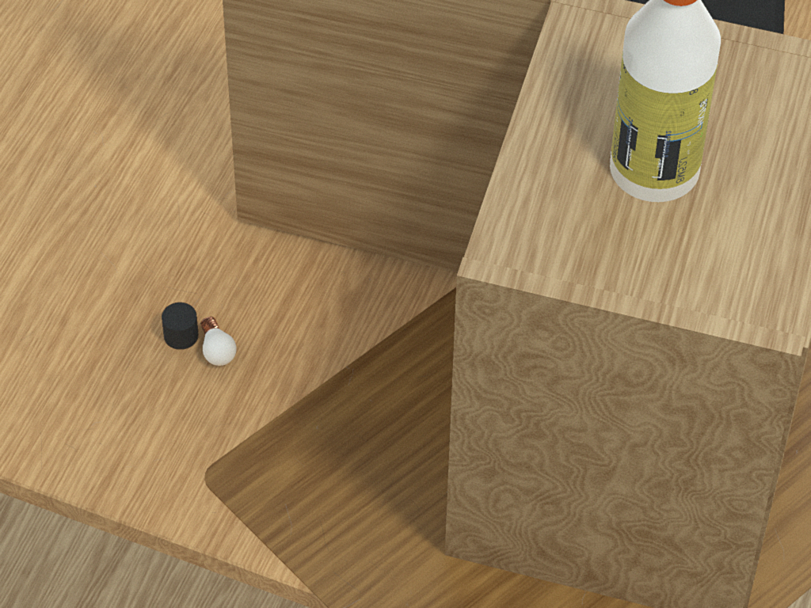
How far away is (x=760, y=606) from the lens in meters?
2.12

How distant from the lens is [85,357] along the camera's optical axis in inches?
89.02

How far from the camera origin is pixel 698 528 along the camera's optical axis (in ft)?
6.59

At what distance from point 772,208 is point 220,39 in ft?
2.51

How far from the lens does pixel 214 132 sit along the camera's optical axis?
241.0 cm

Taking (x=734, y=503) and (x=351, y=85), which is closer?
(x=734, y=503)

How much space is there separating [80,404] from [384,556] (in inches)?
11.75

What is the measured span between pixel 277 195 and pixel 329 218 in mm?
50

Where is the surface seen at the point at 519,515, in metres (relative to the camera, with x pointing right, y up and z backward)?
(0.090, -0.167, -2.066)

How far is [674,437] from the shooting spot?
1.92 meters

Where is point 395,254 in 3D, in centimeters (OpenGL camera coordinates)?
(-0.9, 4.4, -231.7)

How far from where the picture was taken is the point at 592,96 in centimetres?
193.4

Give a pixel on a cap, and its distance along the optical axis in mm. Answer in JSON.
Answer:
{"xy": [180, 325], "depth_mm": 2246}

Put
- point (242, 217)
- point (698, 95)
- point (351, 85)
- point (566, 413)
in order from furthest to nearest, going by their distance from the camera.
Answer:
point (242, 217) > point (351, 85) > point (566, 413) > point (698, 95)

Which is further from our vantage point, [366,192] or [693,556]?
[366,192]

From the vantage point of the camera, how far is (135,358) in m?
2.26

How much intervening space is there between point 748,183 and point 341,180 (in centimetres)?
47.4

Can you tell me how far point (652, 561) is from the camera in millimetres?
2065
